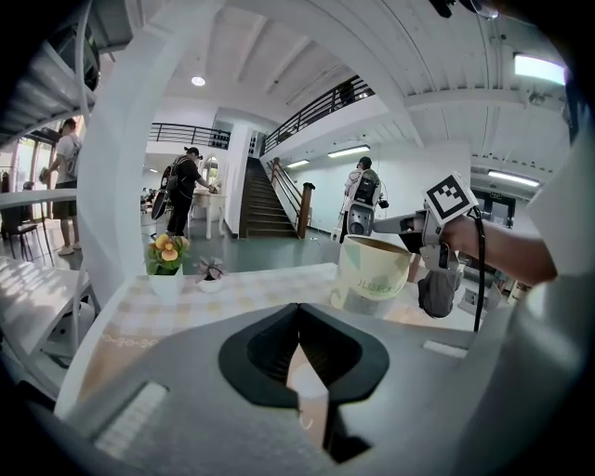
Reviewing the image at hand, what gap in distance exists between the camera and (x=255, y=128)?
4869 mm

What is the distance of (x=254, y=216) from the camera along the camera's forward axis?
310.4cm

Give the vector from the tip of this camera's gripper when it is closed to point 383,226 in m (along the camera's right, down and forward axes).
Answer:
(0.168, -0.072, 0.145)

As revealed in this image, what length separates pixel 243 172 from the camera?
2.257m

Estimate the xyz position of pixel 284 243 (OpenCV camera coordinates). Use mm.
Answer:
(-234, 147, 2703)

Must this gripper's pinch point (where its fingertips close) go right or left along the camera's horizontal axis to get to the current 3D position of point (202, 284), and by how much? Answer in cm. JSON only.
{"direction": "left", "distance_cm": 23.9}

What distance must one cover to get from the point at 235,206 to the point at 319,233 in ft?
7.955

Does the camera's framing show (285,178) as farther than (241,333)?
Yes

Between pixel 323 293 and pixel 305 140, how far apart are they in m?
3.720

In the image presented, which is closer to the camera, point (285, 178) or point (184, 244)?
point (184, 244)

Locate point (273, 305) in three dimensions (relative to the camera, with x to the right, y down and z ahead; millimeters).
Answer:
(-54, 171, 319)

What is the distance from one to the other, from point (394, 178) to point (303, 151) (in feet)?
8.580

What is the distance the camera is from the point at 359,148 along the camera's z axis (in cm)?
258.8

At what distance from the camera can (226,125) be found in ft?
14.280

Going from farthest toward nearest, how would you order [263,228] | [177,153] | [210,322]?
1. [177,153]
2. [263,228]
3. [210,322]

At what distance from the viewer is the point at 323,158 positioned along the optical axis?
400.8 centimetres

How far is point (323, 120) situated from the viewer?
2515mm

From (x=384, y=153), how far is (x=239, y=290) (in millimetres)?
3722

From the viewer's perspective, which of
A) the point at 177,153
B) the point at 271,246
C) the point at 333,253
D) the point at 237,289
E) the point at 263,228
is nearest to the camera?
the point at 237,289

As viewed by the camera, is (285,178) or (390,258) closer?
(390,258)

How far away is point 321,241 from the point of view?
10.716 ft

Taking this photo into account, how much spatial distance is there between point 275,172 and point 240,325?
15.996 ft

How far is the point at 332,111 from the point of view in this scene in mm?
2434

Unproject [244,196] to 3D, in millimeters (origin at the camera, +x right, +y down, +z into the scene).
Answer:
(-917, -701, 2384)

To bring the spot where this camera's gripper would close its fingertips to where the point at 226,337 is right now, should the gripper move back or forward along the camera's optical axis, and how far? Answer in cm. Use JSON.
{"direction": "back", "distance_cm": 5.3}

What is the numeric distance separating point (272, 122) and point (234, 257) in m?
6.028

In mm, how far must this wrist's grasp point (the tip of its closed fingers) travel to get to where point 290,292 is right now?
297
